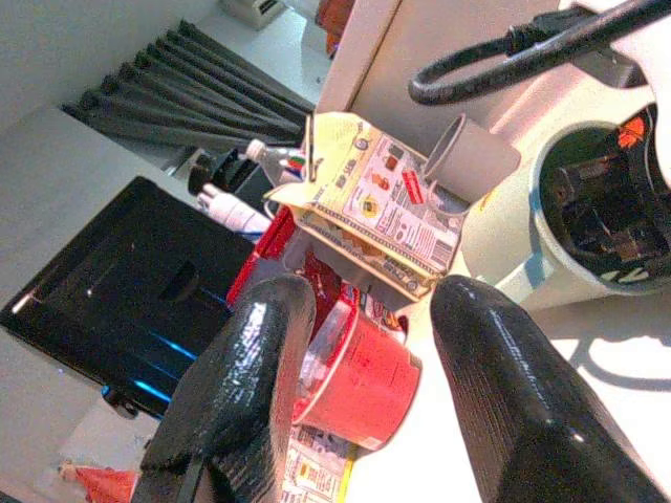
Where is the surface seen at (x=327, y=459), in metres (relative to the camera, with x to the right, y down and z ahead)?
(-0.013, 0.217, 0.444)

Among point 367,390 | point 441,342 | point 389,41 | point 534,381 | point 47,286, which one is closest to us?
point 534,381

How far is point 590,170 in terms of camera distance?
18.2cm

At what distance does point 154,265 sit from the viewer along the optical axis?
654 millimetres

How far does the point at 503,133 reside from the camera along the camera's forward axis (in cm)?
52.3

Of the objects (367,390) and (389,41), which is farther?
(389,41)

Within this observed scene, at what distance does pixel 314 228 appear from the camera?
0.53 meters

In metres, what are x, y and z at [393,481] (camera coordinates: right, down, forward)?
(0.045, 0.190, 0.350)

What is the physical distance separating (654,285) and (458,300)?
15.4 cm

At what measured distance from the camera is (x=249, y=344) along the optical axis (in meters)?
0.07

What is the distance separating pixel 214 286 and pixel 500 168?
0.44 meters

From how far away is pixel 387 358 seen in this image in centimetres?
40.9

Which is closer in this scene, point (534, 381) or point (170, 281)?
point (534, 381)

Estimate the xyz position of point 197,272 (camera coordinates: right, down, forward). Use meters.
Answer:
(-0.221, 0.033, 0.664)

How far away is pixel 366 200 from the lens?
0.51 meters

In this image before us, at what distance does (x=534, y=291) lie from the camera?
0.710 feet

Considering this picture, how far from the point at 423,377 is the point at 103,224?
1.791ft

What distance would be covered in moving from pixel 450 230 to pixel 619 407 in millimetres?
358

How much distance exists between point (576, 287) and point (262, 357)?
7.21 inches

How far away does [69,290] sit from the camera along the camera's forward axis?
0.60 m

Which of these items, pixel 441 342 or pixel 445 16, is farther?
pixel 445 16

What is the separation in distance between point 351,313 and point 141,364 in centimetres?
33.4

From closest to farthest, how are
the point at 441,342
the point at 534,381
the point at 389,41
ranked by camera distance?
the point at 534,381, the point at 441,342, the point at 389,41
